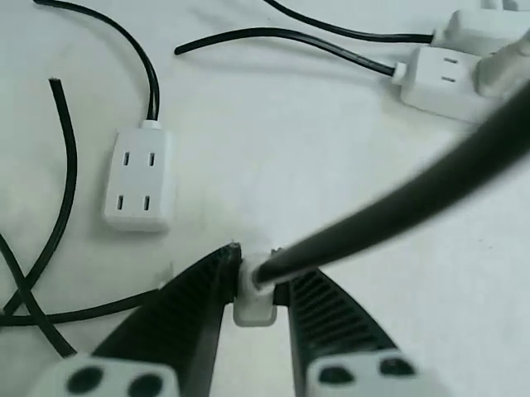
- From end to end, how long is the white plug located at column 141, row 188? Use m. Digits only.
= 0.054
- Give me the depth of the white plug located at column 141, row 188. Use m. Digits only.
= 0.170
